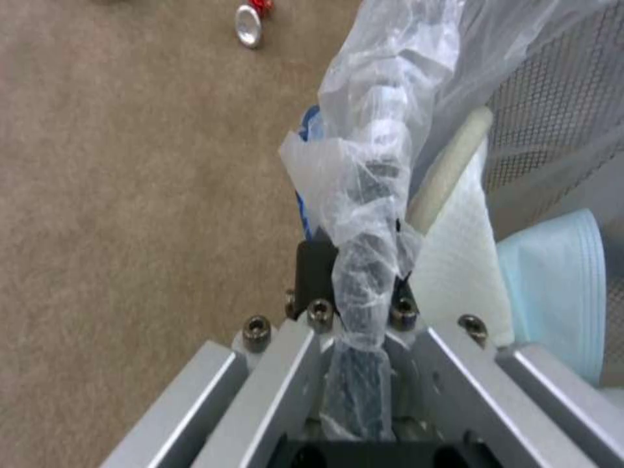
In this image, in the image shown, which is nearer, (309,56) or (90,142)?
(90,142)

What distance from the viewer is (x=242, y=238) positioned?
1.520ft

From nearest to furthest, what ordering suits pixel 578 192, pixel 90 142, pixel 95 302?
pixel 578 192 < pixel 95 302 < pixel 90 142

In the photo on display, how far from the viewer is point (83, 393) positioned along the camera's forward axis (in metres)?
0.369

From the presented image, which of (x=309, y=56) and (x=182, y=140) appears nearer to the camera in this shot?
(x=182, y=140)

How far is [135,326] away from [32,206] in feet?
0.673

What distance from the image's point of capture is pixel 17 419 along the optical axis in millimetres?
352

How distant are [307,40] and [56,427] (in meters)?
0.596

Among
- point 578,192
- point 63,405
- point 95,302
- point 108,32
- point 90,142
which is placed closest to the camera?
point 578,192

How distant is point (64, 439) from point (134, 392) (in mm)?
76

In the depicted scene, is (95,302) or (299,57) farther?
(299,57)

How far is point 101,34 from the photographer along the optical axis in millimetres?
559

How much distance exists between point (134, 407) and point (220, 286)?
0.477 ft

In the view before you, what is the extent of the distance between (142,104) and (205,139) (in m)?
0.116

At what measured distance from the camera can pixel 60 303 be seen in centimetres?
39.9

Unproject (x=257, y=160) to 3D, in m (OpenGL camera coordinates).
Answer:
(-0.089, 0.092, -0.513)

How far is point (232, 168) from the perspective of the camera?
502 mm

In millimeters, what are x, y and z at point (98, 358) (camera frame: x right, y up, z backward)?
(-262, -112, -383)

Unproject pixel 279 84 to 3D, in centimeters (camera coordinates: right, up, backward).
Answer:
(-5.9, 20.6, -57.5)

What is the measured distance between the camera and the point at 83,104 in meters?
0.504

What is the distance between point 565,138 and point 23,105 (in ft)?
2.223

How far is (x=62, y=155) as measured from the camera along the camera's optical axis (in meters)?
0.469

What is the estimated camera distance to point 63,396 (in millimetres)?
365
